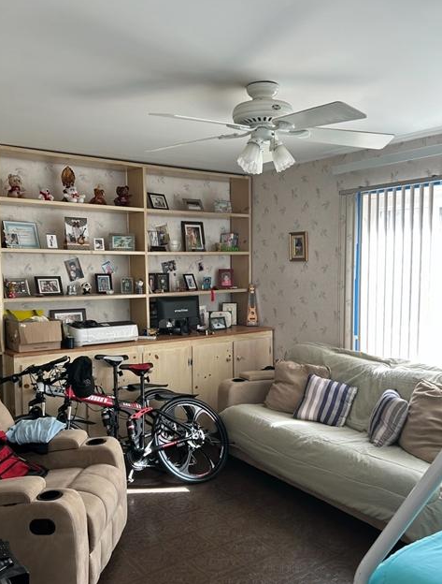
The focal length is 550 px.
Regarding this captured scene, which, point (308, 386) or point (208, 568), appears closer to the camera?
point (208, 568)

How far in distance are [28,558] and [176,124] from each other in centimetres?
264

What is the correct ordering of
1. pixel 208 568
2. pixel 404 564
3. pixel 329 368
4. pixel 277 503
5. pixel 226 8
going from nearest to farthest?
pixel 404 564, pixel 226 8, pixel 208 568, pixel 277 503, pixel 329 368

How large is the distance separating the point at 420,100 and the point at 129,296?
2794 millimetres

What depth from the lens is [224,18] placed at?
2.12 meters

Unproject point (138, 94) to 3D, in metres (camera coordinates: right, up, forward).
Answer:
(-0.45, 1.07, 3.01)

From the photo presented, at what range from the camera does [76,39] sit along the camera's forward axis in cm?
230

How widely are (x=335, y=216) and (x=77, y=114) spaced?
2333 mm

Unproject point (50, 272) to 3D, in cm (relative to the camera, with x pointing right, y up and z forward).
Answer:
(-146, 16, 471)

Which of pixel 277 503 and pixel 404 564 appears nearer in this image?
pixel 404 564

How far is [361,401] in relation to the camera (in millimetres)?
3964

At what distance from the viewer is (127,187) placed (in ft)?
16.1

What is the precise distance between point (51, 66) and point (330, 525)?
2950mm

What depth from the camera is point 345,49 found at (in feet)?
7.94

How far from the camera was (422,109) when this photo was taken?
338 centimetres

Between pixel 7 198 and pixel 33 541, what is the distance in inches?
107

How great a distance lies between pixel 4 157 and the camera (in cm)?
446

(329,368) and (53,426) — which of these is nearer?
(53,426)

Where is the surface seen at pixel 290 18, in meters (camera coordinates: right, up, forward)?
(0.26, 1.04, 2.12)

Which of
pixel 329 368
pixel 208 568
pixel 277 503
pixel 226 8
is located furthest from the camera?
pixel 329 368

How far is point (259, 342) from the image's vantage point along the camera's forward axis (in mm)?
5357

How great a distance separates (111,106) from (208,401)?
9.24 feet

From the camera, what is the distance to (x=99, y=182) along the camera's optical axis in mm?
4940
